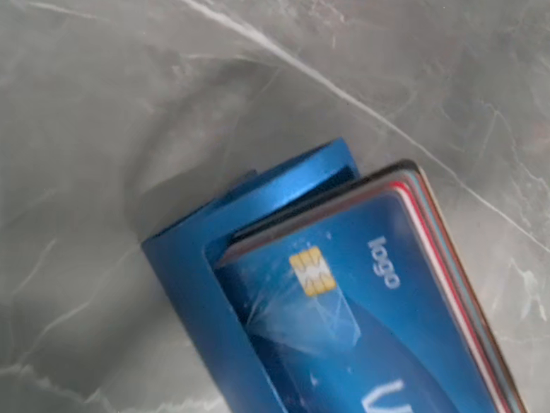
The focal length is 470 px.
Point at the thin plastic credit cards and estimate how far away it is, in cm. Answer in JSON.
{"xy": [367, 346], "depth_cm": 11.8}
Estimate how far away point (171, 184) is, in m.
0.138
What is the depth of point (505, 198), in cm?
22.9
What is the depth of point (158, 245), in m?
0.126
